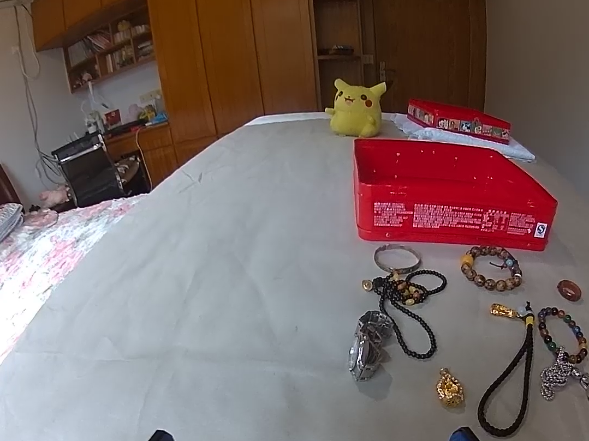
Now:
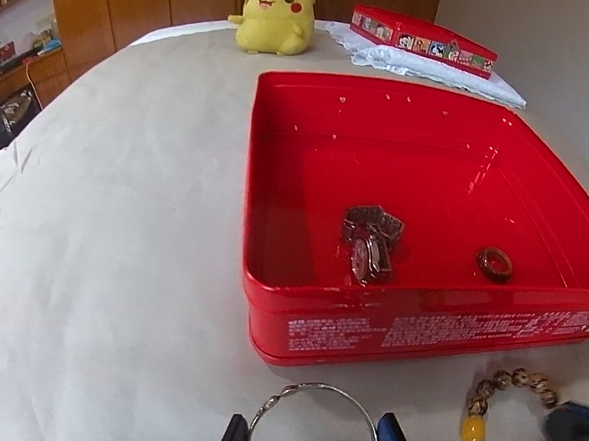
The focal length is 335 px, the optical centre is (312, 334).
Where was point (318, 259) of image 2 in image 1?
hidden
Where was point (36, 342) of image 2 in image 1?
[239, 237]
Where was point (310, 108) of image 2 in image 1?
[382, 161]
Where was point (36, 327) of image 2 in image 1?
[239, 233]
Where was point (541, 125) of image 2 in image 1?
[548, 170]
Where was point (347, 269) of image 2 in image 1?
hidden
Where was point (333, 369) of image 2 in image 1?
[394, 243]
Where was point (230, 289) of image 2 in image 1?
[347, 222]
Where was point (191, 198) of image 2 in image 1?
[324, 196]
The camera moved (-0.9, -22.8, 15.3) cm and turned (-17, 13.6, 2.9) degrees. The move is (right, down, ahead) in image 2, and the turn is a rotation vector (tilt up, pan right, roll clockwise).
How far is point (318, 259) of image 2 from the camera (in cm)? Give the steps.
Match in image 1: hidden, so can't triangulate
Depth ≈ 20.5 cm
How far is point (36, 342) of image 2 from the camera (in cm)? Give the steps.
Match in image 1: (239, 237)
Lens distortion: too large to triangulate
Depth ≈ 16.2 cm
